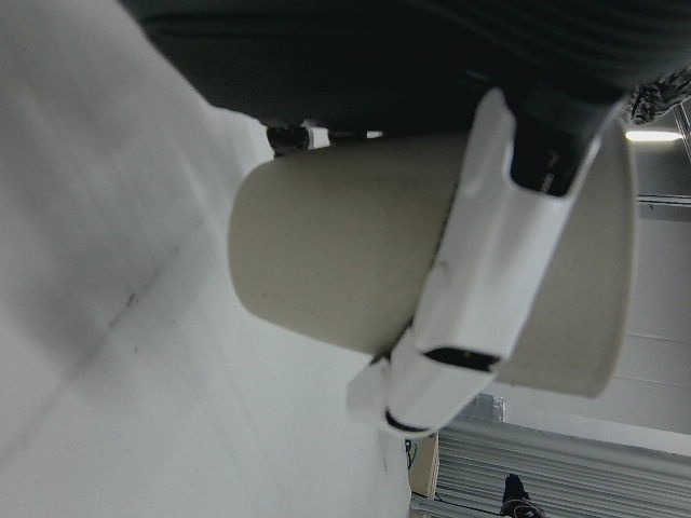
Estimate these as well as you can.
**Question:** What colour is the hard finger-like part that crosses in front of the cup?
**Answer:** White, with black parts

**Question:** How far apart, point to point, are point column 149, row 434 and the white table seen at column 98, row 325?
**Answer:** 0.072m

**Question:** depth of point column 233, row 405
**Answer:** 0.327m

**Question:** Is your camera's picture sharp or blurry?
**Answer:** It is somewhat blurry, especially on the parts closest to the camera.

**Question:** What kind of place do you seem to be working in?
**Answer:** An indoor workshop or warehouse-like space

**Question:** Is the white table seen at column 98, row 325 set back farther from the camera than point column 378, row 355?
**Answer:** yep

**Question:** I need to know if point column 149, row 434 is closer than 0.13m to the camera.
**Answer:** nope

